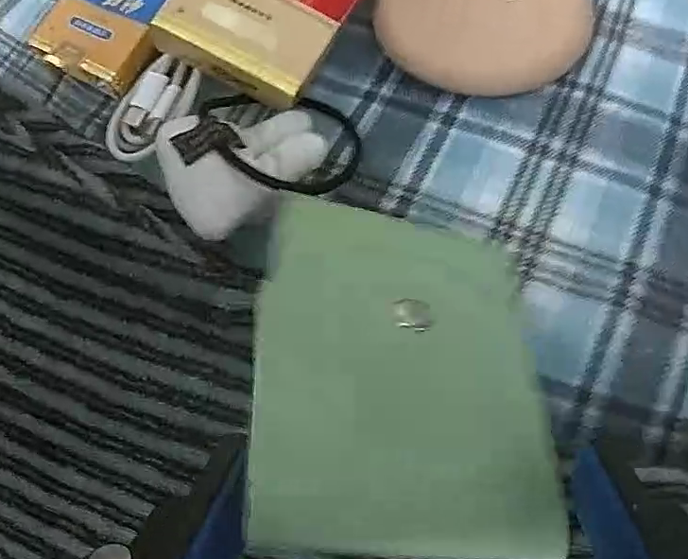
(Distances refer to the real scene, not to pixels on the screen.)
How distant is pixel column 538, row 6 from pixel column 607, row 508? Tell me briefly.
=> Approximately 167 millimetres.
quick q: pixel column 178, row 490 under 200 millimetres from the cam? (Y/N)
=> Y
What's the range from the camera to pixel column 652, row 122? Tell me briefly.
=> Close to 179 millimetres.
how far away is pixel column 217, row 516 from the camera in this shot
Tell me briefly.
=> Close to 87 millimetres.
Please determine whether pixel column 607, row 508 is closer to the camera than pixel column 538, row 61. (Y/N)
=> Y
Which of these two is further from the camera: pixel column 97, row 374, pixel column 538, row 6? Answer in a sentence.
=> The farther one is pixel column 538, row 6.
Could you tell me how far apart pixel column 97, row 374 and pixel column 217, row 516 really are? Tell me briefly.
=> Somewhere around 87 millimetres.
